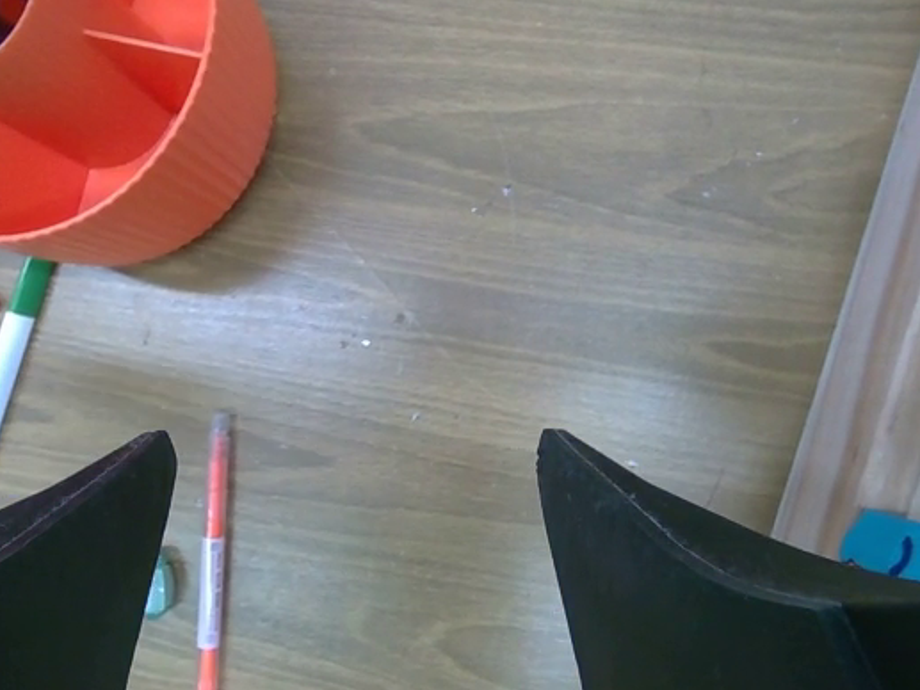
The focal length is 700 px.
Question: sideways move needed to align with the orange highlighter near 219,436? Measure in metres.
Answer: Left by 0.064 metres

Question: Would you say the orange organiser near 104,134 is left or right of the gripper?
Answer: Left

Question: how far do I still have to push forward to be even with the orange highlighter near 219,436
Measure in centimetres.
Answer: About 9.1 centimetres

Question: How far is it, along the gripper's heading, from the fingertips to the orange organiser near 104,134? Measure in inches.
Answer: About 5.9 inches

